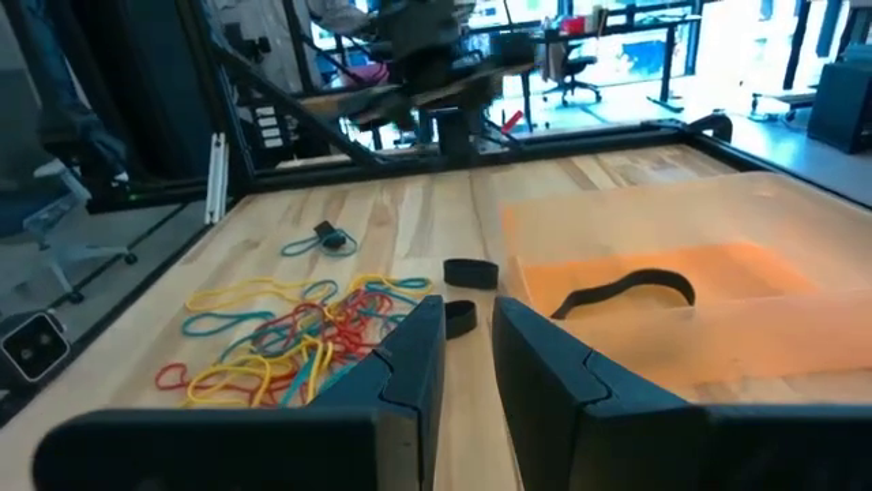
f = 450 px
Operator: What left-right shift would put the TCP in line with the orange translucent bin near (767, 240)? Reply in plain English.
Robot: Centering the tool tip on the orange translucent bin near (767, 240) calls for a sideways translation of 29.5 centimeters right.
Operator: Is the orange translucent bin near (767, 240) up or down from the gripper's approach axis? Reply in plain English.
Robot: In the gripper's own frame, the vertical direction toward the orange translucent bin near (767, 240) is down.
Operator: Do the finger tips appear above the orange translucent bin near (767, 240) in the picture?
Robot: No.
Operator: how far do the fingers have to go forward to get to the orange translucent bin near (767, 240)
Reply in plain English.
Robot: In the pointing direction, the distance still to close between the jaws and the orange translucent bin near (767, 240) is 28.4 centimeters.
